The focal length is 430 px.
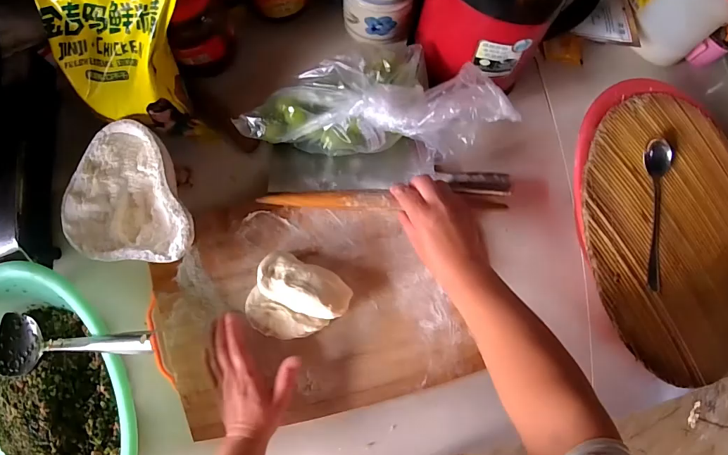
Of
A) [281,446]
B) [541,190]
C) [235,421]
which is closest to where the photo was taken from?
[235,421]

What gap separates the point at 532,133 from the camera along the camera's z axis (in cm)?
58.6

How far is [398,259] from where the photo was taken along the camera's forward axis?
1.723 ft

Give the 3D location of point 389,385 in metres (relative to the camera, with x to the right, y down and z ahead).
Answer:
(0.033, 0.189, 0.493)

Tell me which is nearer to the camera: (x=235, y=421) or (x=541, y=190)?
(x=235, y=421)

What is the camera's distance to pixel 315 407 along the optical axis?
0.479 m

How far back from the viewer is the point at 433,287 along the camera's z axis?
20.54 inches

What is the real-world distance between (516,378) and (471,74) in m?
0.312

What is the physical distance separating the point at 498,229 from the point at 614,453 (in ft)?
1.172

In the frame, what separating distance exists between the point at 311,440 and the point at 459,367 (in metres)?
0.214

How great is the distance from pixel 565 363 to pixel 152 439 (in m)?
0.550

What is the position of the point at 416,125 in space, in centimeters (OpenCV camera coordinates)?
(5.8, -11.2, 46.0)

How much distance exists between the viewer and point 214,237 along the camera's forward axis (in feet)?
1.699

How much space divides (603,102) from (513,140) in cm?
15.2

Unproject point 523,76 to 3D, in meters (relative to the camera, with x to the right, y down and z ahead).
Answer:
(0.243, -0.234, 0.600)

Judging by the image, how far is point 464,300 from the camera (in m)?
0.412

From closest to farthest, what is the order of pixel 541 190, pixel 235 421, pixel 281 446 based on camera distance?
pixel 235 421 → pixel 281 446 → pixel 541 190

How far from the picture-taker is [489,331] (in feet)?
1.235

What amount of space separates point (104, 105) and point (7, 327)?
35.3cm

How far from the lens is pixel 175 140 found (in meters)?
0.545

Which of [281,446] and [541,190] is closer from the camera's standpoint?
[281,446]

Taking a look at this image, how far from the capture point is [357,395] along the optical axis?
1.602 ft
